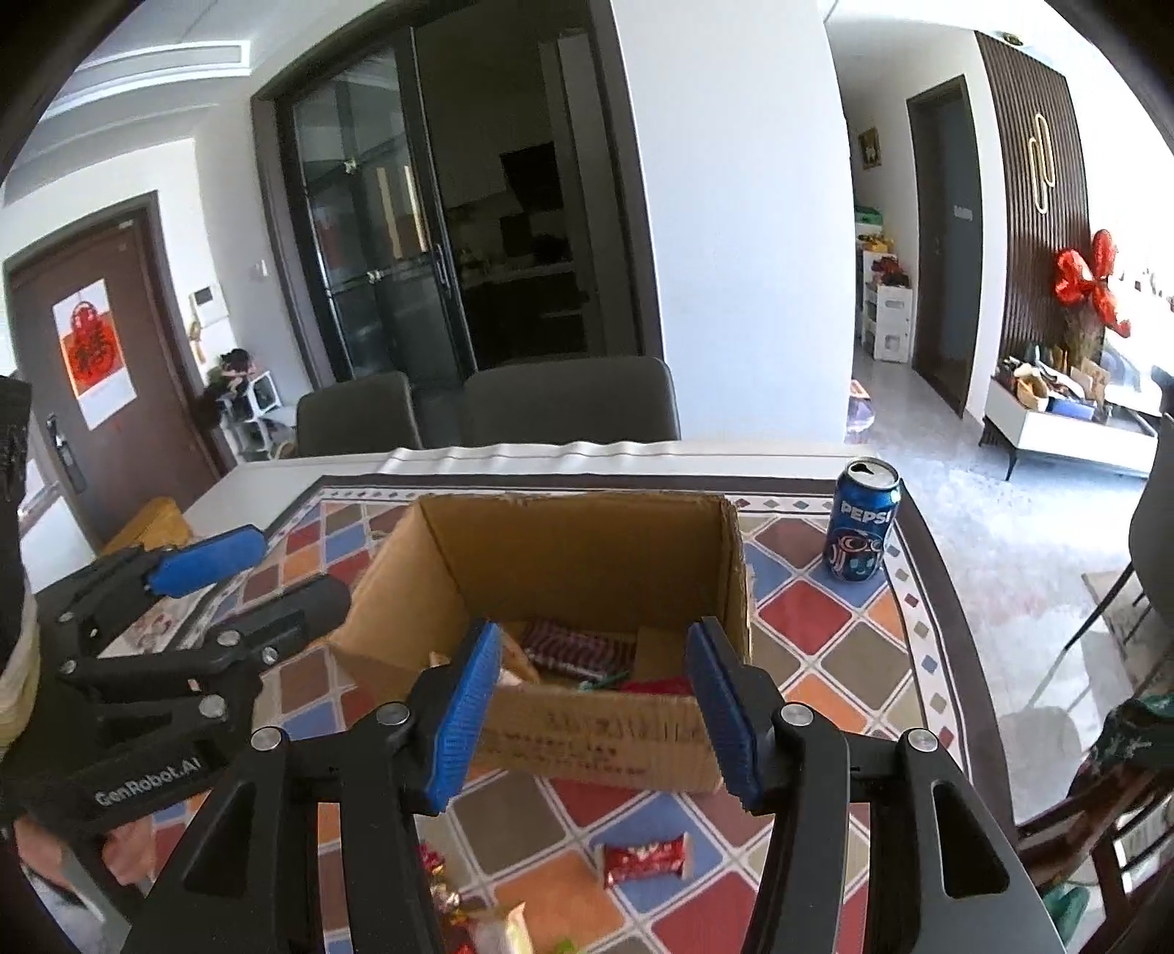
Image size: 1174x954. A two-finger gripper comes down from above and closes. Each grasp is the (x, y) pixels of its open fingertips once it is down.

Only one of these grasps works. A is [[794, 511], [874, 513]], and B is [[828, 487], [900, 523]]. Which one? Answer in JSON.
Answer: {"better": "B", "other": "finger_hits_object"}

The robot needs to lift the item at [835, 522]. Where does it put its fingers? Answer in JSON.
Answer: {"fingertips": [[824, 491], [907, 514]]}

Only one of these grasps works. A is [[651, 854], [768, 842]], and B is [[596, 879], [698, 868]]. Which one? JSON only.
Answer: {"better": "B", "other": "finger_hits_object"}

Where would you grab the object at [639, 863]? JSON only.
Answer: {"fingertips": [[584, 850], [702, 873]]}

